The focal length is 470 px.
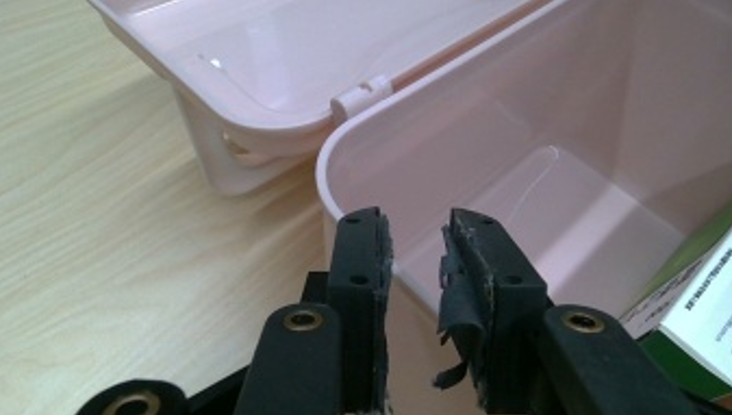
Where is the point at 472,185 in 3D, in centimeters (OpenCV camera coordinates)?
(6.2, -1.3, 27.4)

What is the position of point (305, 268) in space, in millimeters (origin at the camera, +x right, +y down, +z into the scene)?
(-33, 33, 257)

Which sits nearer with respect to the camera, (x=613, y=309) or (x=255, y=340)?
(x=255, y=340)

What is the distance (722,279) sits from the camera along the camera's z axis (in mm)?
160

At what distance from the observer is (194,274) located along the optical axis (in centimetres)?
25.0

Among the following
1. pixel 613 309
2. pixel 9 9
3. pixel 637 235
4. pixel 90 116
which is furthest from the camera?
pixel 9 9

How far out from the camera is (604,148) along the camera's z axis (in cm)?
29.5

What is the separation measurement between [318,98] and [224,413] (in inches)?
5.83

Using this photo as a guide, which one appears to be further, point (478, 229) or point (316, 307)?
point (478, 229)

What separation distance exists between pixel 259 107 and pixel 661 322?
0.525ft

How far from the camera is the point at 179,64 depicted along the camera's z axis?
178mm

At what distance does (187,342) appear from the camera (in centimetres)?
23.0

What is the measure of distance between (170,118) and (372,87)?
0.679ft

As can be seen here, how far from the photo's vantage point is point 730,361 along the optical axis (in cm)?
14.3

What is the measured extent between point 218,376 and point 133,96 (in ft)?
0.663

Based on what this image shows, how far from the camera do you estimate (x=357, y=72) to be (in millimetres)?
205

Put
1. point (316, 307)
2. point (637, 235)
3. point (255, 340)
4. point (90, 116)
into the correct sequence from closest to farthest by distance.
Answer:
point (316, 307) → point (255, 340) → point (637, 235) → point (90, 116)

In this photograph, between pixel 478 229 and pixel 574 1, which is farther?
pixel 574 1

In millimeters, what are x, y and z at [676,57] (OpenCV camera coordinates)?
(158, -76, 238)

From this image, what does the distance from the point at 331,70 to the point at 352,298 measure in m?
0.151

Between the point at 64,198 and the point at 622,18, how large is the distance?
1.041 ft

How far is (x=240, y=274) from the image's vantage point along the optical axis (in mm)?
252

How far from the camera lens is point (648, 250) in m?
0.277
